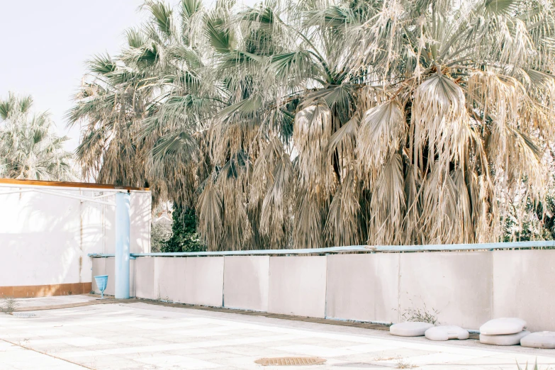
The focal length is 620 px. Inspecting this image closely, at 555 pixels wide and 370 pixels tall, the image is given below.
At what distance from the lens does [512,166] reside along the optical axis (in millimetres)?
11727

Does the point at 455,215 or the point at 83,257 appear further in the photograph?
the point at 83,257

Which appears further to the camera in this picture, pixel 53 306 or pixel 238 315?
pixel 53 306

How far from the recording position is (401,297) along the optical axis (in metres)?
10.1

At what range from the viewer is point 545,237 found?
17641mm

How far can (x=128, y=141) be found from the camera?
69.6 feet

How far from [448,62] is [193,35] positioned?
25.4ft

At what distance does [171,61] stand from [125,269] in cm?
667

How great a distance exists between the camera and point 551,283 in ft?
26.6

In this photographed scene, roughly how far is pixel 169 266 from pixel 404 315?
8.13m

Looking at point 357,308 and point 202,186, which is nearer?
point 357,308

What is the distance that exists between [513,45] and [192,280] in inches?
361

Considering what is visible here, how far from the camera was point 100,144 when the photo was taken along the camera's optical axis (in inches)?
865

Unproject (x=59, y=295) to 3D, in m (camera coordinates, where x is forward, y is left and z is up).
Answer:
(19.69, 6.90, -3.52)

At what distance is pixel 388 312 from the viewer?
10312 mm

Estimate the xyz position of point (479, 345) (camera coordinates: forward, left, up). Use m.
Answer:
(8.03, -2.61, -2.08)

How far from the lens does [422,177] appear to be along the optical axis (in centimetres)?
1217

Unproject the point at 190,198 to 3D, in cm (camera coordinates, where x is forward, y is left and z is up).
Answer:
(2025, 284, -45)

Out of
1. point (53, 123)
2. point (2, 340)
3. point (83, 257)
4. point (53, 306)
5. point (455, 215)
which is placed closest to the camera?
point (2, 340)

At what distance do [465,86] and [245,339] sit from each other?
22.5 ft

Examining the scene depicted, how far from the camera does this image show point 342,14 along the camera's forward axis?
13133mm

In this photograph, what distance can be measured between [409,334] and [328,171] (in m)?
4.96

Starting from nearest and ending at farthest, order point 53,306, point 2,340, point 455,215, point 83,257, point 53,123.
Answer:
1. point 2,340
2. point 455,215
3. point 53,306
4. point 83,257
5. point 53,123
